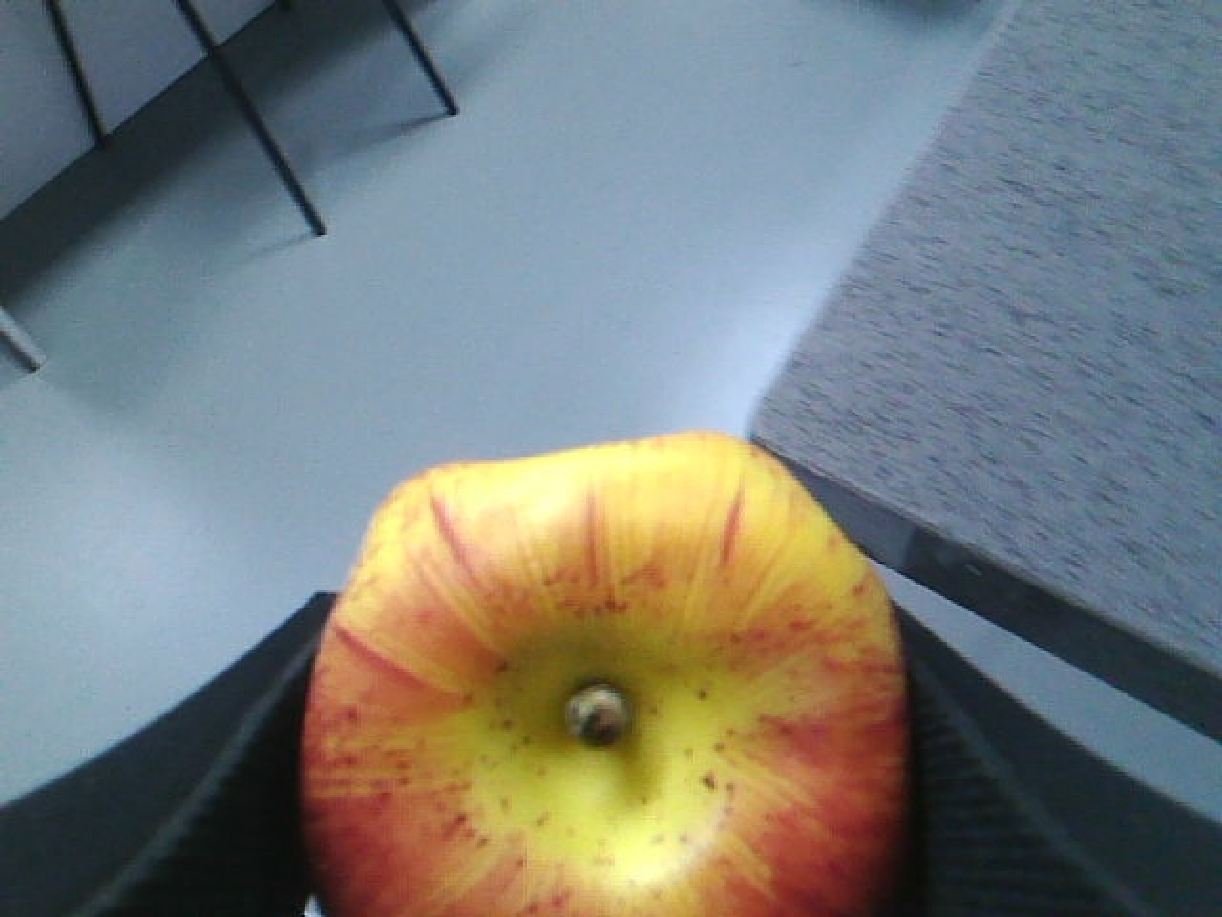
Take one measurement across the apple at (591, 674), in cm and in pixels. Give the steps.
Actual size ≈ 5.8 cm
Endpoints: (314, 674), (902, 674)
Size in pixels = 902 - 314 = 588 px
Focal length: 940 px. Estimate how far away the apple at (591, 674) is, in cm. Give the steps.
Depth = focal length × actual size / size in pixels = 940 × 5.8 / 588 = 9.3 cm
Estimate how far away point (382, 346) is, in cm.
142.3
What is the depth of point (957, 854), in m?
0.081
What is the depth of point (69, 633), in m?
1.204
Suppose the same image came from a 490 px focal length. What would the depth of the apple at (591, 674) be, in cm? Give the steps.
Depth = focal length × actual size / size in pixels = 490 × 5.8 / 588 = 4.8 cm
